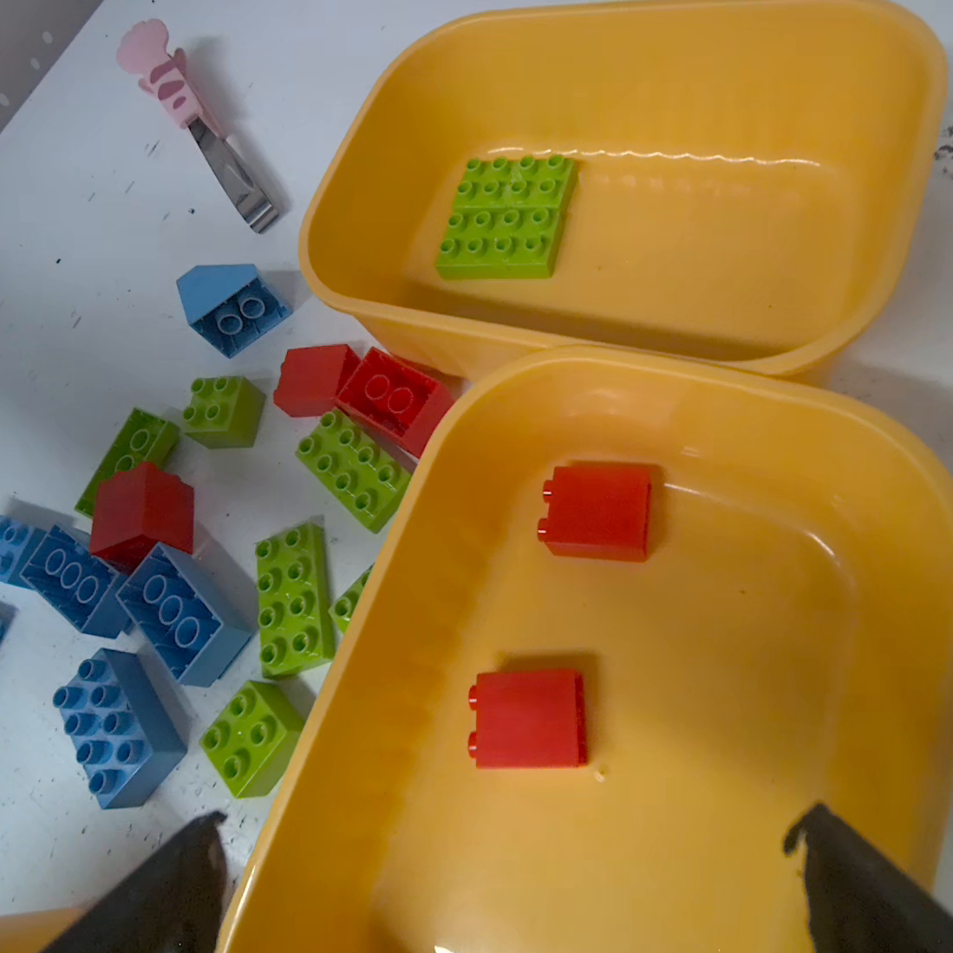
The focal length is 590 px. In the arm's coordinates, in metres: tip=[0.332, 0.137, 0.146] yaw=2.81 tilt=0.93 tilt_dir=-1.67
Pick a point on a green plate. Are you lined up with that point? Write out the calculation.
Green plate: pixel (508, 215)
Where the gripper would land, going straight down: (619, 815)
Offset right in the image ≈ -0.033 m
Offset up in the image ≈ 0.265 m
Image right, in the arm's axes = (cos(yaw), sin(yaw)) = (cos(2.81), sin(2.81)) = (-0.946, 0.326)
Image up, in the arm's axes = (-sin(yaw), cos(yaw)) = (-0.326, -0.946)
Move = offset right × image right + offset up × image up = -0.033 × (-0.946, 0.326) + 0.265 × (-0.326, -0.946) = (-0.055, -0.261) m
Goal = tip + move = (0.332, 0.137) + (-0.055, -0.261) = (0.277, -0.124) m
Distance to move = √((-0.055)² + (-0.261)²) = 0.267 m
Lined up (within 0.02 m)? 0.267 ≥ 0.02, so no
